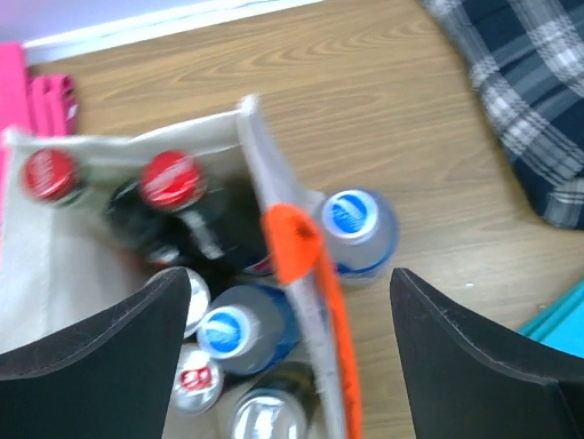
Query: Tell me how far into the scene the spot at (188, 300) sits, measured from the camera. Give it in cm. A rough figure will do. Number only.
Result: 15
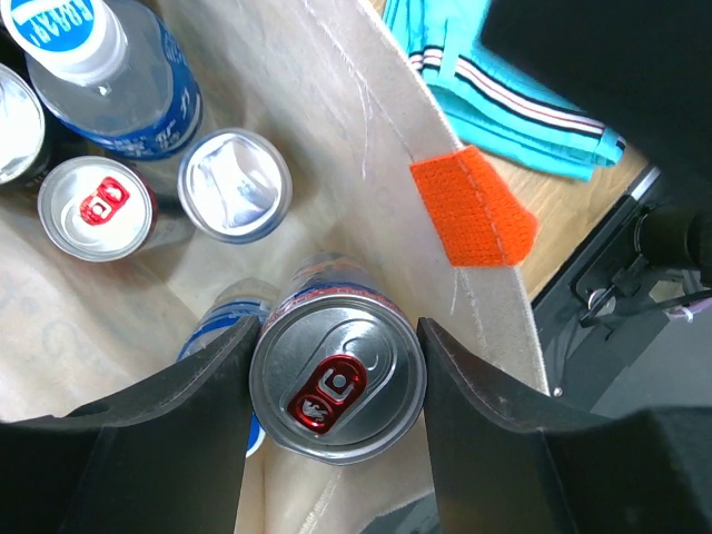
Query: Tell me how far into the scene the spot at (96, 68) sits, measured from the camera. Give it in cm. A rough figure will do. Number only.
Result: 15
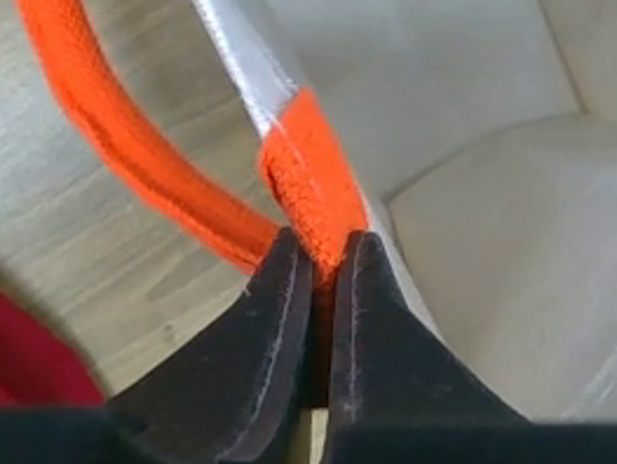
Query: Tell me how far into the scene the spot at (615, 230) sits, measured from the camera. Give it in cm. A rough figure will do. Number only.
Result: 21
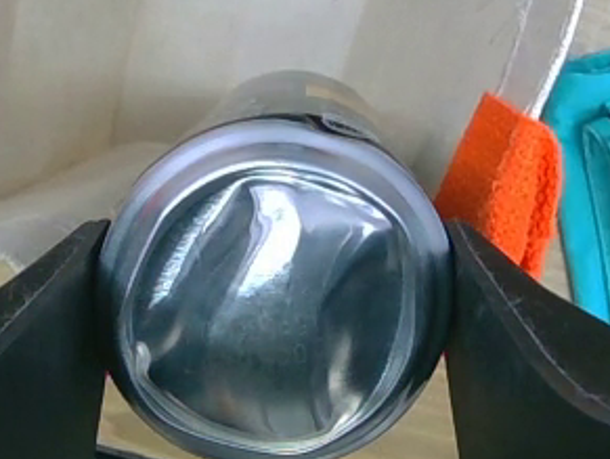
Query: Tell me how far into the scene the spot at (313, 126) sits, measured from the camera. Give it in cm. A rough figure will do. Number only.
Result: 13
